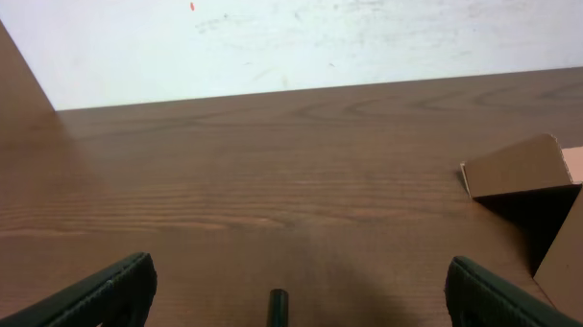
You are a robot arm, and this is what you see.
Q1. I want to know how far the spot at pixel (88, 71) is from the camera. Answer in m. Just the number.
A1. 0.600

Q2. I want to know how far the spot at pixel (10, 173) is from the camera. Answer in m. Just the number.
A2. 0.475

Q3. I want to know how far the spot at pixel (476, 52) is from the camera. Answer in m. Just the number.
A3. 0.530

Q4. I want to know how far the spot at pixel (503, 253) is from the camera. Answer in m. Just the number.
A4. 0.266

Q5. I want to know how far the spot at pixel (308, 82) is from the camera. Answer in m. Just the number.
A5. 0.584

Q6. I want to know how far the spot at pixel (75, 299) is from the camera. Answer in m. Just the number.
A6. 0.066

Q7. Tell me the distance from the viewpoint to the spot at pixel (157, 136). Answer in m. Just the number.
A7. 0.515

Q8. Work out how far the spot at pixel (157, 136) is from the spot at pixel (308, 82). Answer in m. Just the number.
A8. 0.282

